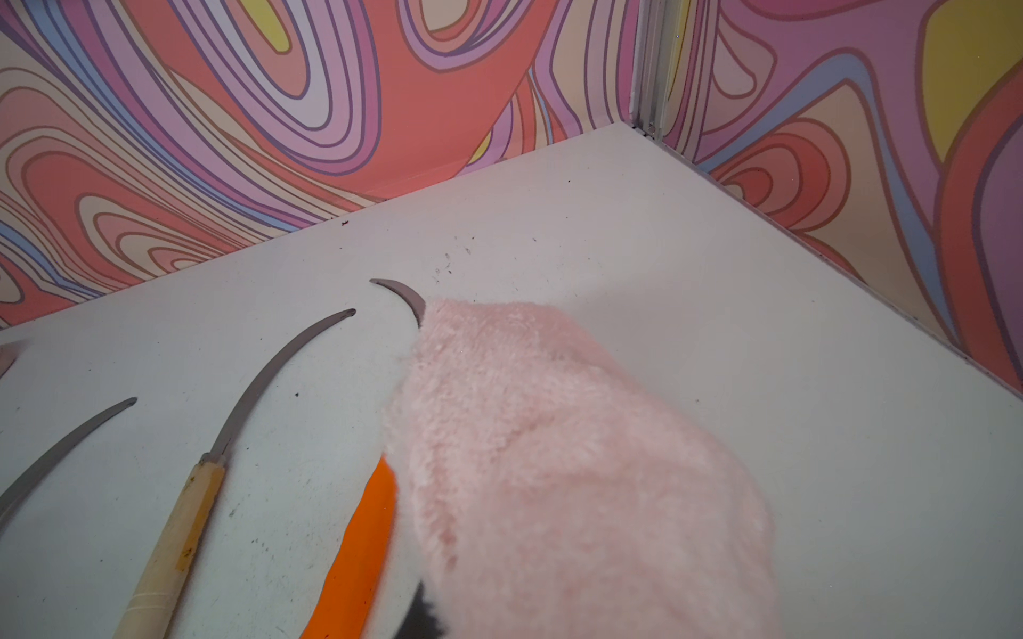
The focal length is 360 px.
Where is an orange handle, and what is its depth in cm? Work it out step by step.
Pixel: (353, 578)
Edges: (340, 547), (382, 565)
Span in pixels = sqrt((382 - 340)^2 + (565 - 547)^2) = 46 px
Real span ≈ 2.8 cm
Depth = focal length * real span / span in pixels = 360 * 2.8 / 46 = 21.9 cm
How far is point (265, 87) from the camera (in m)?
0.427
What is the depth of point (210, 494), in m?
0.265
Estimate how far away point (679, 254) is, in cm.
34.4
